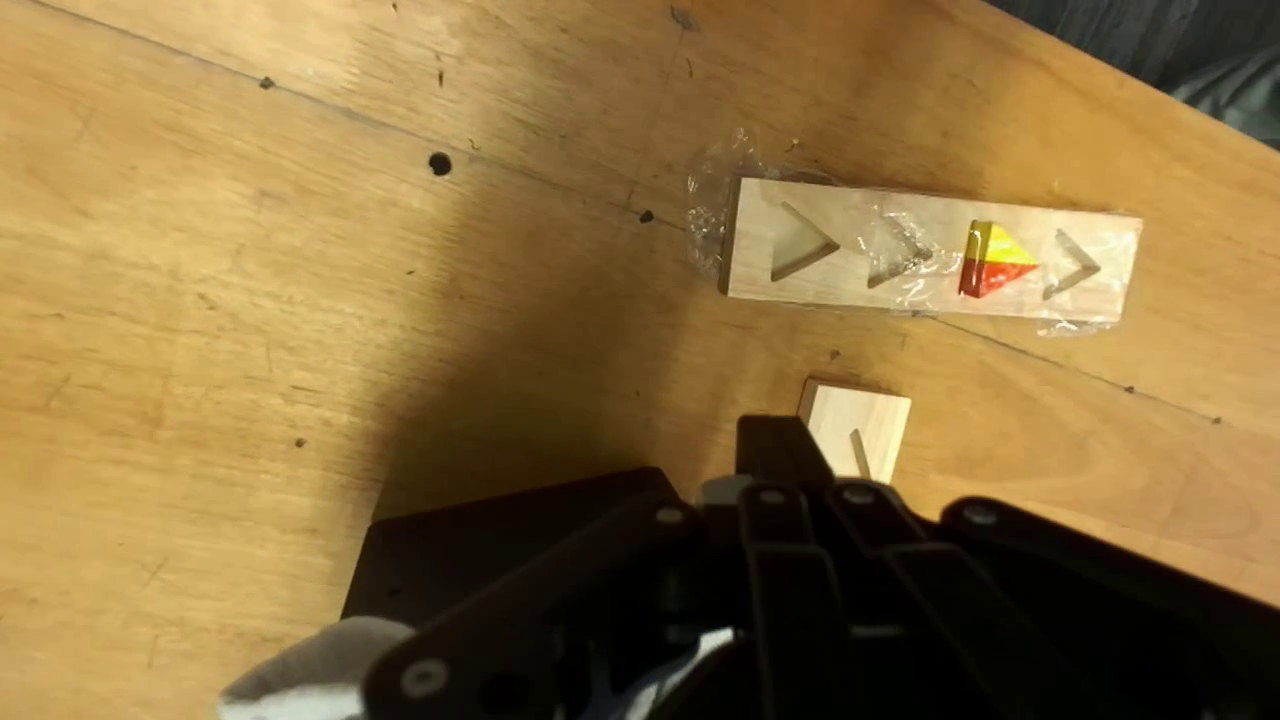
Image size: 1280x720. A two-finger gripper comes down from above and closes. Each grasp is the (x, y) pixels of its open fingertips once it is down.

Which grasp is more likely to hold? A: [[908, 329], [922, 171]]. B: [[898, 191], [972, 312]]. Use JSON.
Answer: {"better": "A", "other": "too_narrow"}

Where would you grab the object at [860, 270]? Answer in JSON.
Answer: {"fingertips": [[920, 330], [953, 174]]}

